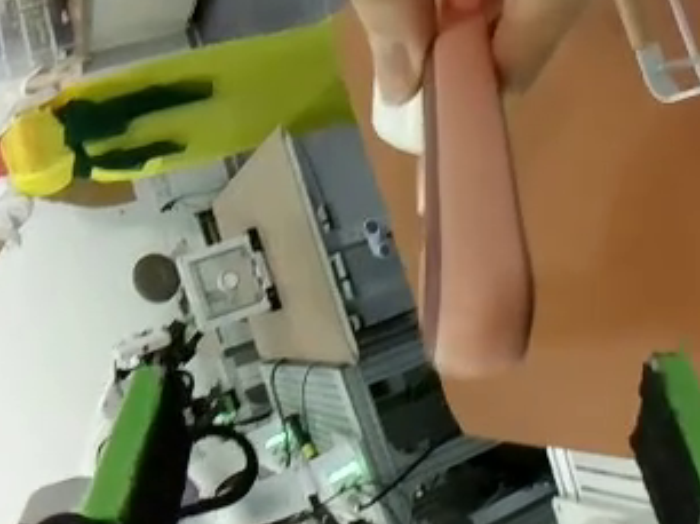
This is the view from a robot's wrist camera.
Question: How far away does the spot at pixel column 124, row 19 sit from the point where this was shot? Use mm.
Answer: 5791

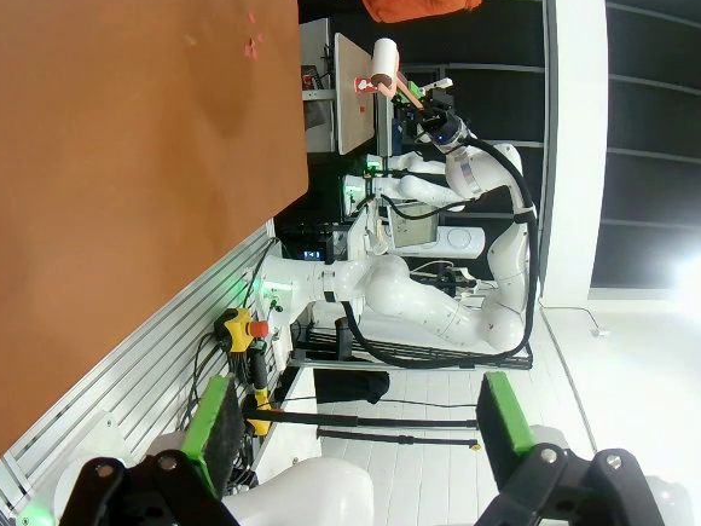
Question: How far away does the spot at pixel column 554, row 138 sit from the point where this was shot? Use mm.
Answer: 3840

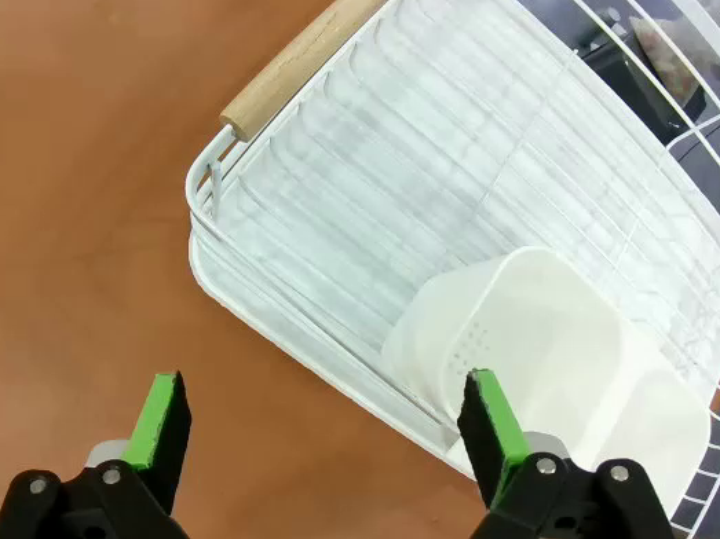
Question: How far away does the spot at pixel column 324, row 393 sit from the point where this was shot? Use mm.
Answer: 304

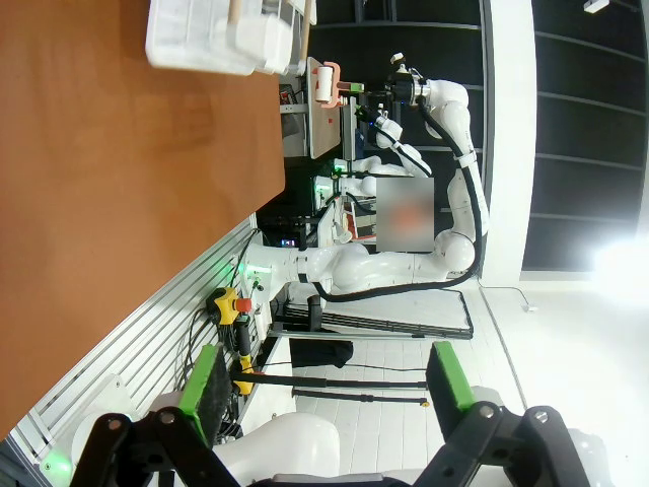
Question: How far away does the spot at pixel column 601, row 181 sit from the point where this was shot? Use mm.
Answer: 3787

